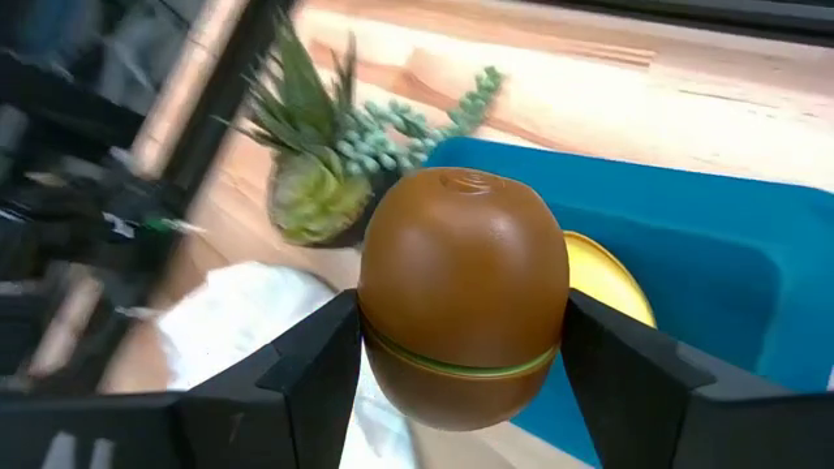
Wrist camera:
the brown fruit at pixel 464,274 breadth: 5 cm
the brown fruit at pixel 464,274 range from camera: 8 cm
